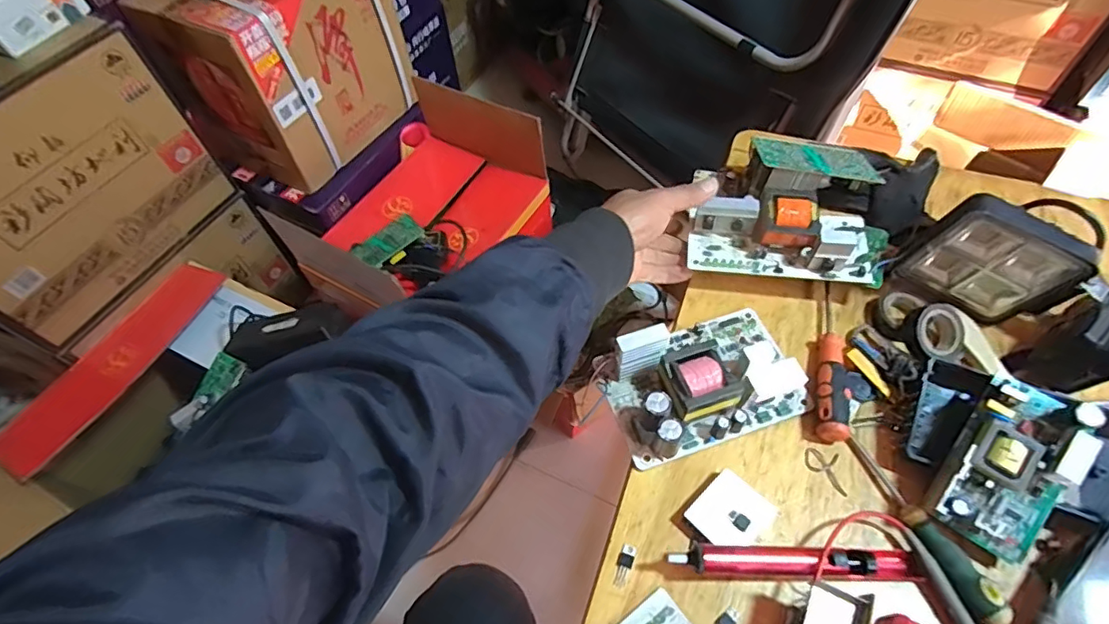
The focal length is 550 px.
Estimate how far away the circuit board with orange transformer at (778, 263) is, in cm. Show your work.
Edges: (692, 230), (885, 247)
True size ~ 18.3 cm
Size in pixels = sqrt((885 - 692)**2 + (247 - 230)**2) = 194 px
Depth = focal length * true size / size in pixels = 550 * 18.3 / 194 = 51.9 cm
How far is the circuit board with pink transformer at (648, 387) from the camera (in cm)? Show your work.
Edges: (618, 421), (796, 359)
True size ~ 16.2 cm
Size in pixels = sqrt((796 - 618)**2 + (421 - 359)**2) = 188 px
Depth = focal length * true size / size in pixels = 550 * 16.2 / 188 = 47.4 cm
